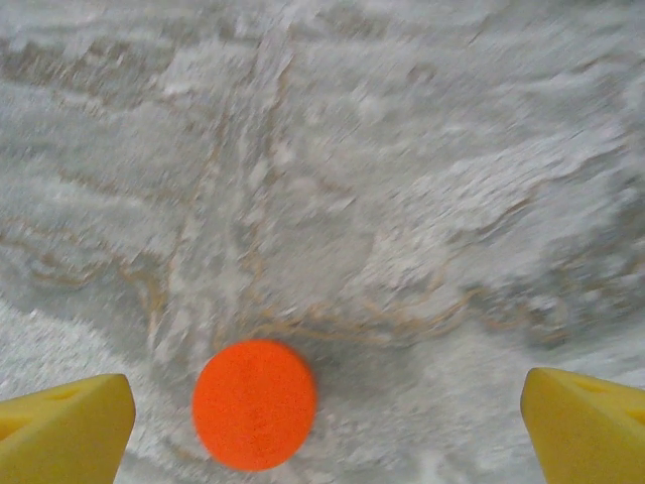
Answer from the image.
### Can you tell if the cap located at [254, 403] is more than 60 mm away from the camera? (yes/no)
yes

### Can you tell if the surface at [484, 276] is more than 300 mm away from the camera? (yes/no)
no

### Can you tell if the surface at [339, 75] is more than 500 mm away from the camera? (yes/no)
no

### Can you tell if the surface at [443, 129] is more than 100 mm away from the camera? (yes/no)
yes

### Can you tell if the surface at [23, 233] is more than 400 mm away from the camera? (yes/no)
no

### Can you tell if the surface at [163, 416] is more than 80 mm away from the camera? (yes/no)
yes

